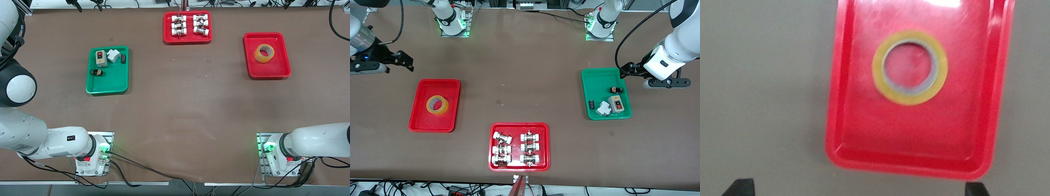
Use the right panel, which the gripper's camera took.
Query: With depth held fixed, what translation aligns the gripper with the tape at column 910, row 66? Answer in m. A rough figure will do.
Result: 0.05 meters to the right; 0.00 meters up.
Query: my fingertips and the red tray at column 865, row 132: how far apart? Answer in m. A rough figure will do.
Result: Around 0.43 meters.
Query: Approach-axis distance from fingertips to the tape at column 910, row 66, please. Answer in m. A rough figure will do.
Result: Around 0.41 meters.
